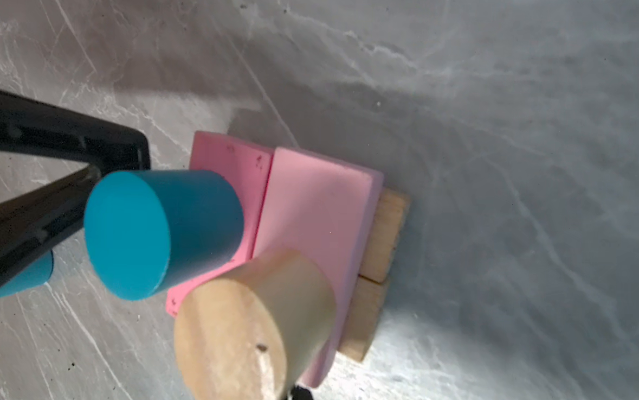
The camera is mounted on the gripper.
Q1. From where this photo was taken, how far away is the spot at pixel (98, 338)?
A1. 18.3 centimetres.

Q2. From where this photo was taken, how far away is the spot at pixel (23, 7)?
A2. 18.5 centimetres.

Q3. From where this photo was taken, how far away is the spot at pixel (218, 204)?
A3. 9.9 centimetres.

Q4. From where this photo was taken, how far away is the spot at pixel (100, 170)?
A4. 9.6 centimetres.

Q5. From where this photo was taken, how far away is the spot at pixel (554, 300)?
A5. 10.7 centimetres.

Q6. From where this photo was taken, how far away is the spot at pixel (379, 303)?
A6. 11.3 centimetres.

